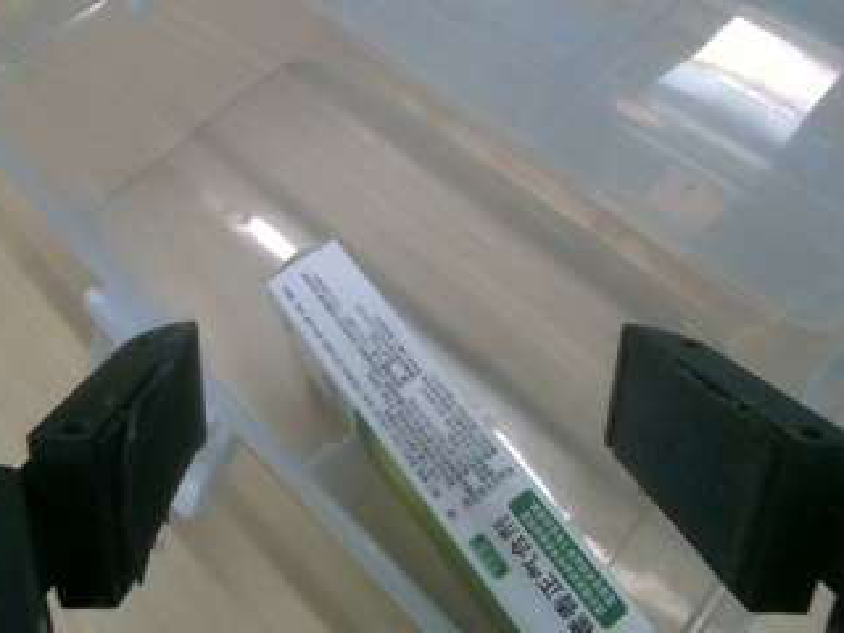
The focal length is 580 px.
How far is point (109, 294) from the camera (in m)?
0.180
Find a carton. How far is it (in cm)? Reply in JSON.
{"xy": [415, 396], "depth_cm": 16.3}
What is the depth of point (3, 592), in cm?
4.9
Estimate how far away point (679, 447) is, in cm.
8.3
